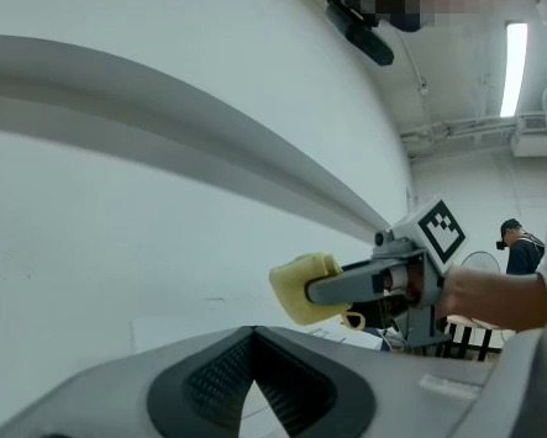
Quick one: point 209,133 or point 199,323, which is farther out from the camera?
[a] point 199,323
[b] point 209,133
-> b
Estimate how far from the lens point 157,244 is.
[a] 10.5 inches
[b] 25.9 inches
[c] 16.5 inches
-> c
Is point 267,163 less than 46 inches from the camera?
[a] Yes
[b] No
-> a
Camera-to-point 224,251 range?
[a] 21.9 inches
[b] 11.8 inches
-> a
